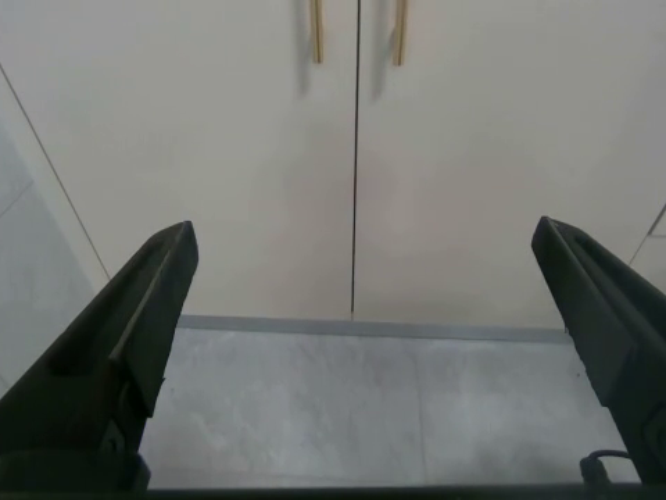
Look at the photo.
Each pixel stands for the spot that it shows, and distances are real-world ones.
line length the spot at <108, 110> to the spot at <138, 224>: 18 centimeters
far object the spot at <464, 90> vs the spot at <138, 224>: the spot at <138, 224>
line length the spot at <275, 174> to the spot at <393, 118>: 17 centimeters
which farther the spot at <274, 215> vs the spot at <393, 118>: the spot at <274, 215>
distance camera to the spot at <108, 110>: 54 centimeters
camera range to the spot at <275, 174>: 59 centimeters
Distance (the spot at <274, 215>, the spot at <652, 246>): 55 centimeters
